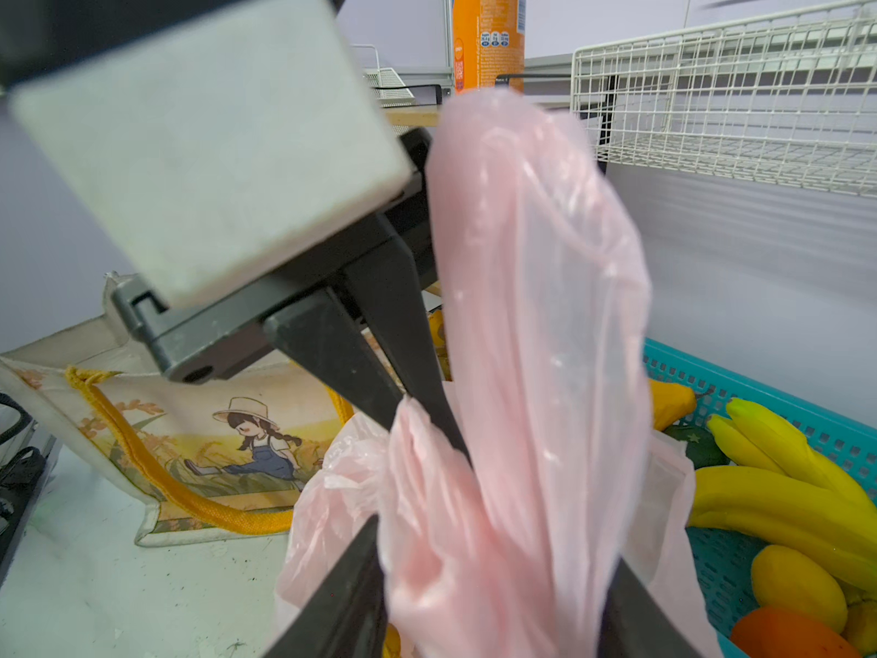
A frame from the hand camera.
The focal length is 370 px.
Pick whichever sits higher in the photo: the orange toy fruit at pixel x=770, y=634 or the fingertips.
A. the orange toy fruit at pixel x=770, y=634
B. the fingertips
B.
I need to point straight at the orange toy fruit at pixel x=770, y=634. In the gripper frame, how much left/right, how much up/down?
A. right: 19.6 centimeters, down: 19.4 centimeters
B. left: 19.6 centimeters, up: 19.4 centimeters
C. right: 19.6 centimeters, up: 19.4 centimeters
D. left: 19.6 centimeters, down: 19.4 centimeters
A.
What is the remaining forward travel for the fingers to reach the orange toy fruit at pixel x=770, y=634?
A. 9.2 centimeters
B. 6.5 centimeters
B.
